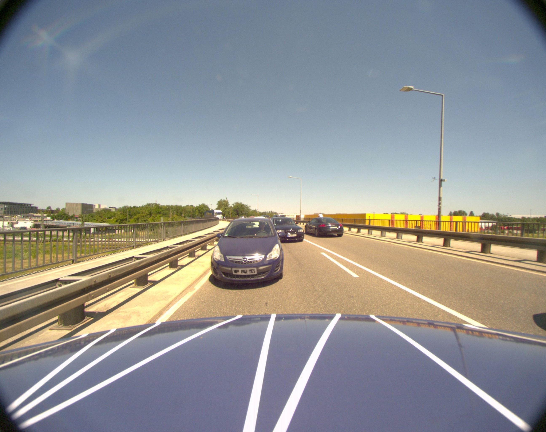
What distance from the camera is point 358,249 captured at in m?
8.76

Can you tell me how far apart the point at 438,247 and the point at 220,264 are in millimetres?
9466

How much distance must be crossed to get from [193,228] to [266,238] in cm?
1043

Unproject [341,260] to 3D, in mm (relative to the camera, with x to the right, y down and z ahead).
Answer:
(2448, 1513, 6936)

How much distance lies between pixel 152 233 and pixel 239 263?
6935 mm

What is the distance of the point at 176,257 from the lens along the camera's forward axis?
462 centimetres

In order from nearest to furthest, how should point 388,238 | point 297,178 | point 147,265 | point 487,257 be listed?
point 147,265
point 487,257
point 388,238
point 297,178

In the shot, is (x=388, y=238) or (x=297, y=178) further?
(x=297, y=178)

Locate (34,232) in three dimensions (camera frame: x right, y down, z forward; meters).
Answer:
(-100.01, 5.95, 79.89)

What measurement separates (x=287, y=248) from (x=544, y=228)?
9573 millimetres

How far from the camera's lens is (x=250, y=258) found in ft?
13.2

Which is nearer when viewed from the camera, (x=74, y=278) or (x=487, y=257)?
(x=74, y=278)

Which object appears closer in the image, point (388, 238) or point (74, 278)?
point (74, 278)

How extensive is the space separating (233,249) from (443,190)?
13.0 metres

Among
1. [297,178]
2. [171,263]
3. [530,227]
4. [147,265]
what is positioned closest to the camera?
[147,265]

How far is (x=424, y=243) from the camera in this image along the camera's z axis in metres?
9.93

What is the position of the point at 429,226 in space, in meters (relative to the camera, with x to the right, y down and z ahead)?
(9.41, 0.48, 11.64)

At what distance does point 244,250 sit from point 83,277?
4.04 metres

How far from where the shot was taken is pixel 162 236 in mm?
9706

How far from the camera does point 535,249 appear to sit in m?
5.10

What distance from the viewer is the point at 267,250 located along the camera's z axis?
14.5ft

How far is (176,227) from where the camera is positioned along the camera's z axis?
11.4 m

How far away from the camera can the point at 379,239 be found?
1161cm
